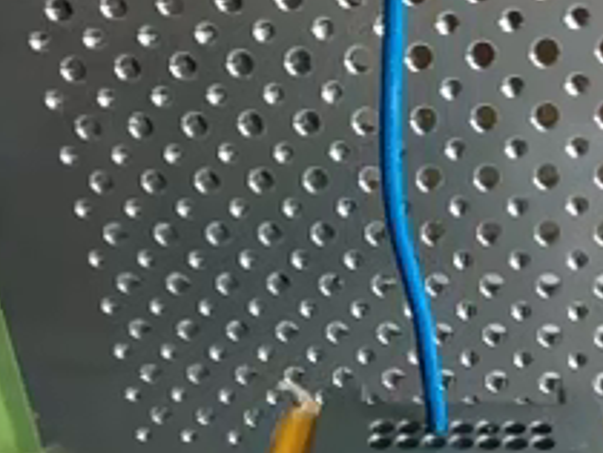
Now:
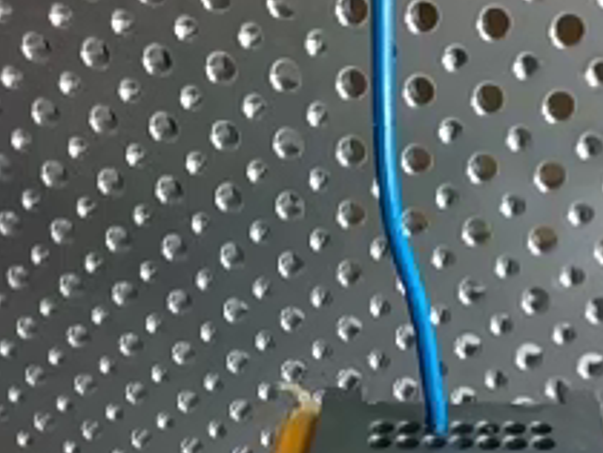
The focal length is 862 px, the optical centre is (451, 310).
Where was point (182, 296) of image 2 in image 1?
[329, 279]
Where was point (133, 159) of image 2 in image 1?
[278, 156]
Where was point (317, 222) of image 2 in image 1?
[454, 190]
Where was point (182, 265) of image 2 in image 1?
[329, 249]
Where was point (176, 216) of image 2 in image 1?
[322, 204]
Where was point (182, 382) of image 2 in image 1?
[335, 360]
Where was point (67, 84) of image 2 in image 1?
[213, 96]
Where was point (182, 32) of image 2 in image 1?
[318, 32]
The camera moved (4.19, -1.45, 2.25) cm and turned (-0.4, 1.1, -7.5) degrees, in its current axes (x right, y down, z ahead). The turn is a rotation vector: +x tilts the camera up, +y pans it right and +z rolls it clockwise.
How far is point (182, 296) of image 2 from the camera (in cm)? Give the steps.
In image 1: (329, 279)
Lens distortion: small
Corrected for the turn = (329, 279) rotated by (0.4, -1.1, 7.5) degrees = (318, 256)
Parallax in x = 318 - 182 = 136 px
Pixels from centre = 318 - 451 = -133 px
Depth = (focal length * move right - pixels from centre * move ahead) / parallax = (862 * 4.19 - (-133) * 2.25) / 136 = (3611.78 - (-299.25)) / 136 = 3911.03 / 136 = 28.8 cm
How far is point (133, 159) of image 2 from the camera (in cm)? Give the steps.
In image 1: (278, 156)
Lens distortion: small
Corrected for the turn = (278, 156) rotated by (0.4, -1.1, 7.5) degrees = (283, 127)
Parallax in x = 283 - 133 = 150 px
Pixels from centre = 283 - 451 = -168 px
Depth = (focal length * move right - pixels from centre * move ahead) / parallax = (862 * 4.19 - (-168) * 2.25) / 150 = (3611.78 - (-378)) / 150 = 3989.78 / 150 = 26.6 cm
